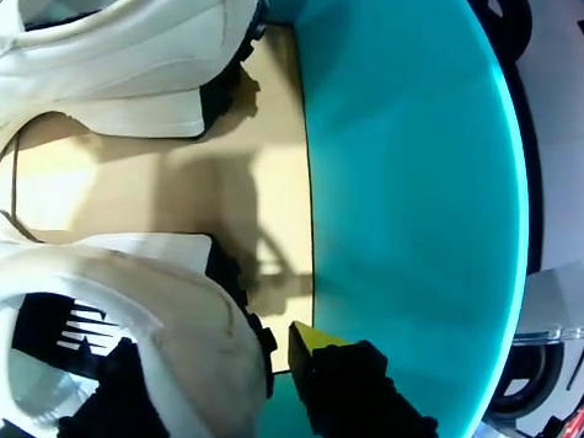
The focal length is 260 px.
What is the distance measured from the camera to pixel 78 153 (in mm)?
120

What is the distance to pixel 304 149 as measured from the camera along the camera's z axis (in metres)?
0.173

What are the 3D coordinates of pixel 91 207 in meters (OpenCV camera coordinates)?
(-0.120, -0.008, 0.124)

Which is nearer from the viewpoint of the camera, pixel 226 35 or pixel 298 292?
pixel 226 35

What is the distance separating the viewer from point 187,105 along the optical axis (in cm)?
11.4

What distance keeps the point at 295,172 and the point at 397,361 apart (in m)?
0.126

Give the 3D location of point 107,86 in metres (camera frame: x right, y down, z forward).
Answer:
(-0.073, -0.056, 0.077)

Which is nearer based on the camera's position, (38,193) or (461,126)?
(461,126)

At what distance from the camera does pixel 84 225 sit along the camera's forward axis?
0.122m

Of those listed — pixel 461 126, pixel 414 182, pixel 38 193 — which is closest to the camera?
pixel 461 126

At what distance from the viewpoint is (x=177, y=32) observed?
0.218 ft

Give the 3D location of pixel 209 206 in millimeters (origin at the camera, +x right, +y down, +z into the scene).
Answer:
(-49, -8, 151)

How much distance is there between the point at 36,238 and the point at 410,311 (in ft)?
0.699

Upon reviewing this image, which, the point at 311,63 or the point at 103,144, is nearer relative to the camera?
the point at 103,144

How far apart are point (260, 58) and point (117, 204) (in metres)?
0.140

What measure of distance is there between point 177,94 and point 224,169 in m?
0.059

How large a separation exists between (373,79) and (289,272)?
12.4cm

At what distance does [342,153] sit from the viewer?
0.133 metres

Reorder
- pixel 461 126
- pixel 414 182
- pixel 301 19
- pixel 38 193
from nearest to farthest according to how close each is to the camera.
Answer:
pixel 461 126 → pixel 414 182 → pixel 38 193 → pixel 301 19

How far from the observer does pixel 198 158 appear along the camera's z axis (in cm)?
14.9

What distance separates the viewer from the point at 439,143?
0.243 feet

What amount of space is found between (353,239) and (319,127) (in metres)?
0.073

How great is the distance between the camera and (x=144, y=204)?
13.6 cm
